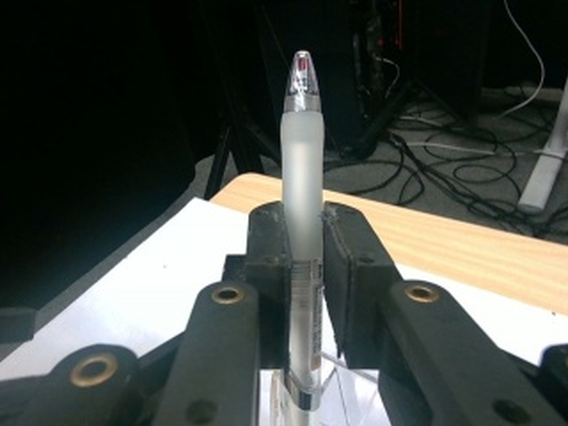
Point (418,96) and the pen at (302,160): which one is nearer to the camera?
the pen at (302,160)

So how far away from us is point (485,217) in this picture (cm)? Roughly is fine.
123cm

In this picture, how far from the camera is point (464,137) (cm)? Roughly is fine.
157cm

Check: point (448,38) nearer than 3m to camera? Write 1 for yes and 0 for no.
1

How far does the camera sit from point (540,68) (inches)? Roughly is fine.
65in

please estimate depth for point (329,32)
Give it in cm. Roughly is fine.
131cm

